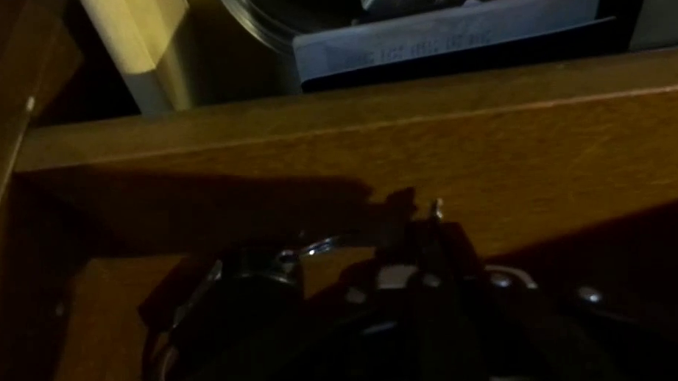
<question>camera to the spot at (45,214) distance pls
Give it in m. Use a full sentence.</question>
<answer>The camera sees the spot at (45,214) at a depth of 0.156 m.</answer>
<question>Which is further into the scene, the spot at (74,20) or the spot at (430,115)? Use a full sentence.</question>
<answer>Ranking the spot at (74,20) and the spot at (430,115) by depth, the farther comes out as the spot at (74,20).</answer>
<question>In the actual world, the spot at (539,207) is how far from the spot at (389,2) in m? Use a full sentence.</question>
<answer>Measured in 3D, the distance from the spot at (539,207) to the spot at (389,2) is 0.109 m.</answer>
